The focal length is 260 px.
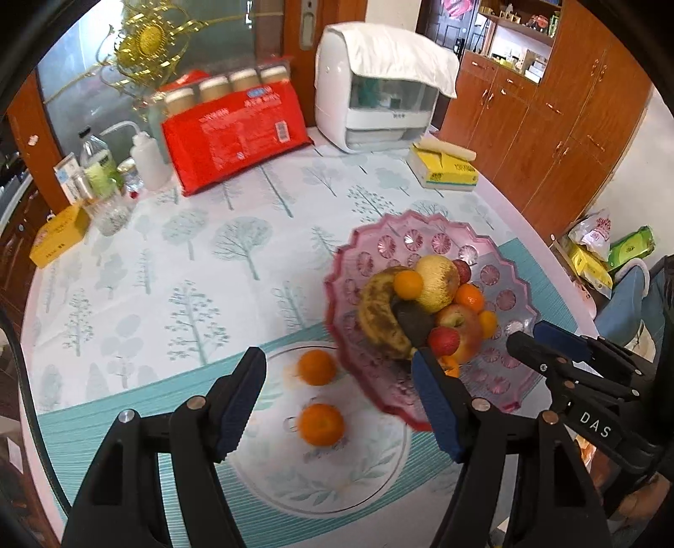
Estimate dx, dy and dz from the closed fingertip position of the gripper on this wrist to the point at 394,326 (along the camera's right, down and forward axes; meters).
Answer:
(0.057, 0.004, 0.111)

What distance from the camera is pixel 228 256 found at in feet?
1.16

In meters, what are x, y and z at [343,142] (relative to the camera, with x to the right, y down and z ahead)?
(0.016, -0.304, 0.491)

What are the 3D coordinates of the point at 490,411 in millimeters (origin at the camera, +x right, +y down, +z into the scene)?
(53, 43, 70)

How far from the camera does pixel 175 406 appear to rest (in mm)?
237

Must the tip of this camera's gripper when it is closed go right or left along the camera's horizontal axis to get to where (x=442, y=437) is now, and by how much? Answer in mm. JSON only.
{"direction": "right", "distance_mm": 37}

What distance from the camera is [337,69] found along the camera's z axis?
1.177ft

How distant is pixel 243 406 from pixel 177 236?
38.2 cm

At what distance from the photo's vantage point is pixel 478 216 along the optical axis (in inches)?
18.09

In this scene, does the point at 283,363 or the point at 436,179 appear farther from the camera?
the point at 436,179

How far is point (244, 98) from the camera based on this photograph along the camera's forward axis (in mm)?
363

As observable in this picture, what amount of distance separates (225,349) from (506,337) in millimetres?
356

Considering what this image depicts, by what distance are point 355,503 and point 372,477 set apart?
0.04 m

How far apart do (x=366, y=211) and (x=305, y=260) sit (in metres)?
0.15

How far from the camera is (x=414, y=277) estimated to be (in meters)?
0.27

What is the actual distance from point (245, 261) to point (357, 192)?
0.24 m

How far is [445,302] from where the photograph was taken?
283 mm

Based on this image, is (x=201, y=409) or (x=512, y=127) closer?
(x=201, y=409)

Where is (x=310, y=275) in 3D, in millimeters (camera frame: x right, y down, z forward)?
(-34, -15, 349)

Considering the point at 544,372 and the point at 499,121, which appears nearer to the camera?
the point at 544,372

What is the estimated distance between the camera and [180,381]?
254mm

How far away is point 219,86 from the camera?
33.1 cm

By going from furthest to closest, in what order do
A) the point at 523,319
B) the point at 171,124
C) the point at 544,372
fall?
the point at 171,124 → the point at 523,319 → the point at 544,372

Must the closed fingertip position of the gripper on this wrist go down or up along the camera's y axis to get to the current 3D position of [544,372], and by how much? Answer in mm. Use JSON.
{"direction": "down", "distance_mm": 19}

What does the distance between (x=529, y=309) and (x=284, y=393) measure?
12.81 inches

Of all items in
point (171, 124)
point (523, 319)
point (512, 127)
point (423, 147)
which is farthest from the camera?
point (512, 127)

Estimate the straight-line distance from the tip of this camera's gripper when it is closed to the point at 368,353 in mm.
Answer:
138
